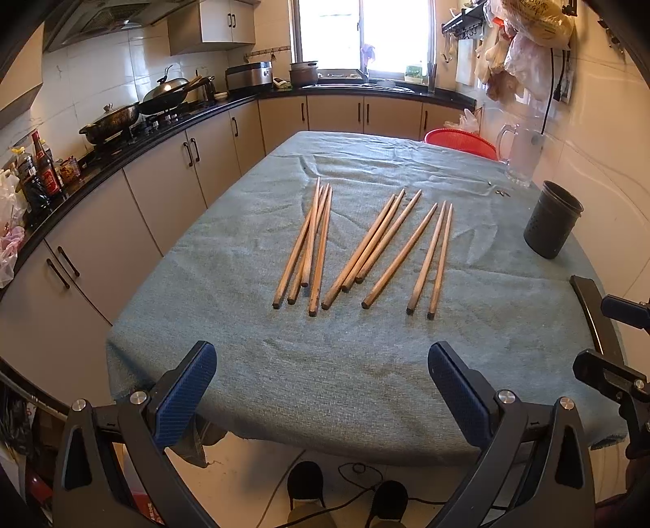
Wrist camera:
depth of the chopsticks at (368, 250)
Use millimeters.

279

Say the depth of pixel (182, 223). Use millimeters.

1038

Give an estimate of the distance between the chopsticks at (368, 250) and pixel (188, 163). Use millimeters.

1084

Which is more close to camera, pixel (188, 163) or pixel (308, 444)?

pixel (308, 444)

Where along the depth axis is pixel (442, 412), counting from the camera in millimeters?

154

